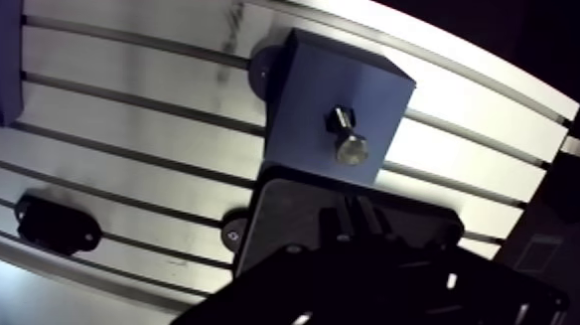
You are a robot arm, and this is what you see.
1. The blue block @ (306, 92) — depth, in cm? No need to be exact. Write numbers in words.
Twenty-two centimetres
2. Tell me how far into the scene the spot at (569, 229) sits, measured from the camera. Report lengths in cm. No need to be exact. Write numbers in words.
One hundred sixty-seven centimetres
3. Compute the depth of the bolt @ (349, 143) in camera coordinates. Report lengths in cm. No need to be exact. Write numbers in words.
Nineteen centimetres
